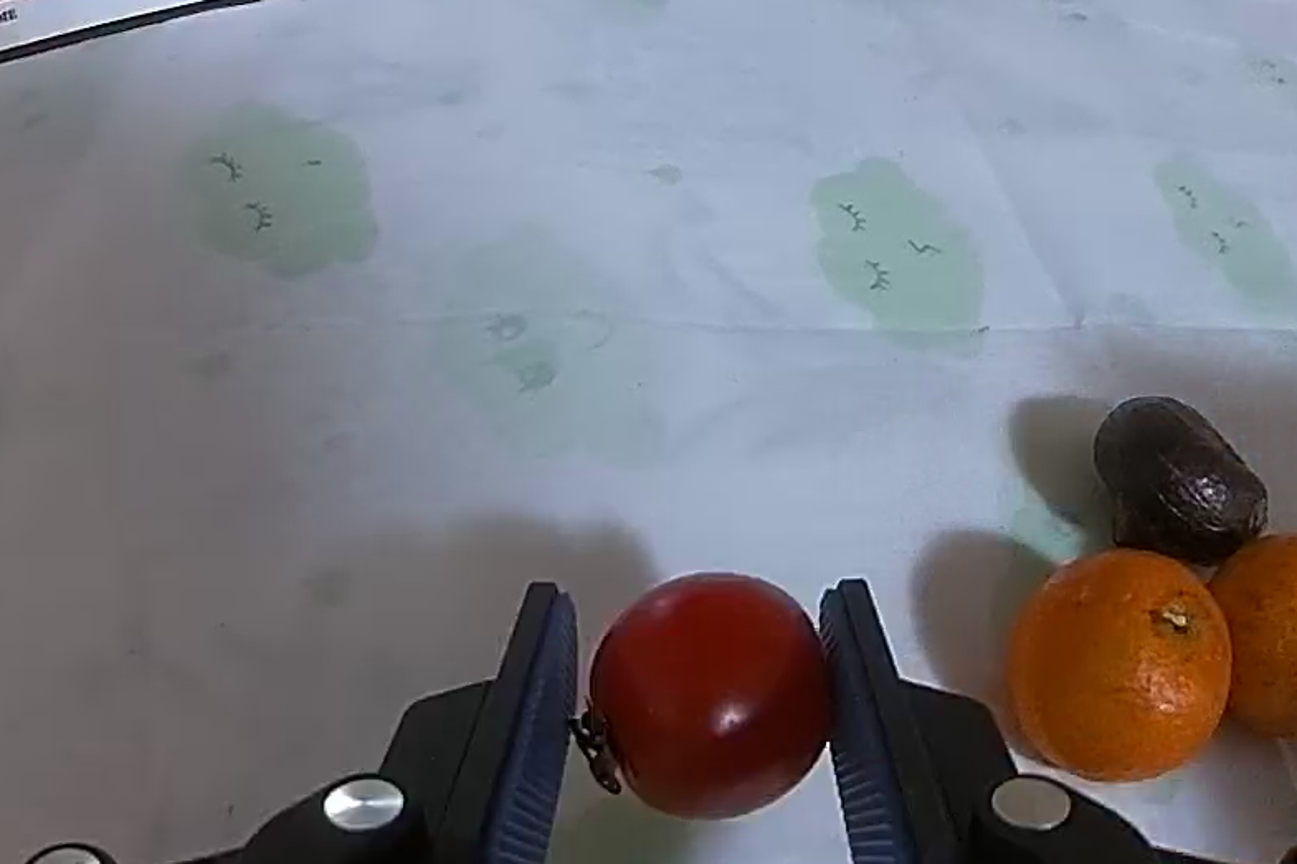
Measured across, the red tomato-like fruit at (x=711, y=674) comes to 26 mm.
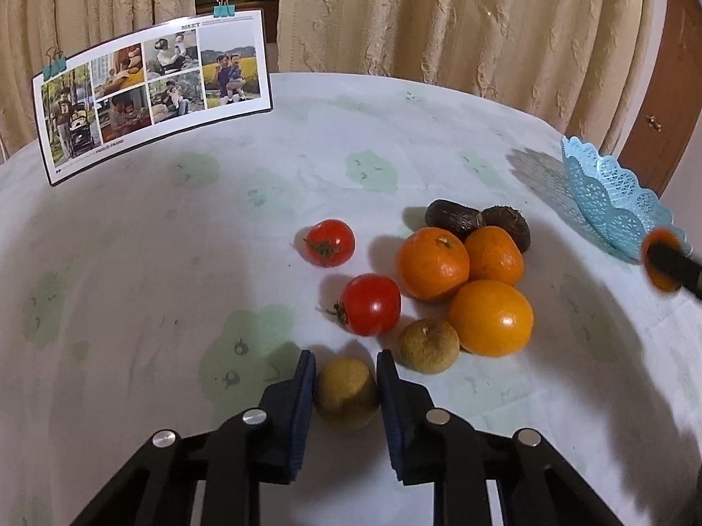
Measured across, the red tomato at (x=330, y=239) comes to 26 mm.
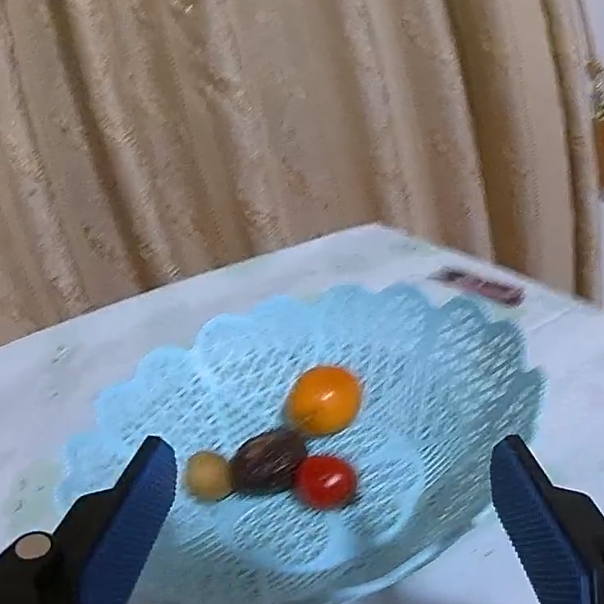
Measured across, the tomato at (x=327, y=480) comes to 27 mm.
